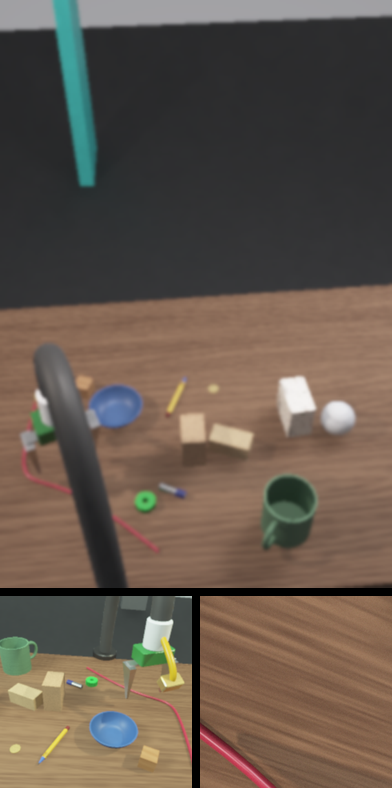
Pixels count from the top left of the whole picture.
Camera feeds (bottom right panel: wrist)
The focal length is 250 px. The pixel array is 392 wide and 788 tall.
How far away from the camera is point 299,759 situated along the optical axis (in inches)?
5.81

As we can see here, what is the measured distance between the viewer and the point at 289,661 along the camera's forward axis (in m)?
0.120

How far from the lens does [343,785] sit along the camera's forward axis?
0.514ft

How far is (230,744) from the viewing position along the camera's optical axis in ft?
0.468

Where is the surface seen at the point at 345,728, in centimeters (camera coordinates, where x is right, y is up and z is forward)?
(2.6, -2.0, 13.8)

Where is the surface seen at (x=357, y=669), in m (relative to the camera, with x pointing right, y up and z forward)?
(0.029, 0.011, 0.122)

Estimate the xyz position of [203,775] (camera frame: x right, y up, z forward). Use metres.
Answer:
(-0.056, -0.051, 0.154)

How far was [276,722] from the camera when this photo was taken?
0.446 ft

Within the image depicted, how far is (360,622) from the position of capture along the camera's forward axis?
111 mm

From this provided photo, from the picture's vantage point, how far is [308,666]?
0.121 meters

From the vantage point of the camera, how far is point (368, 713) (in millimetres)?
133

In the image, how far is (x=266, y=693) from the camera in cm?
12.8
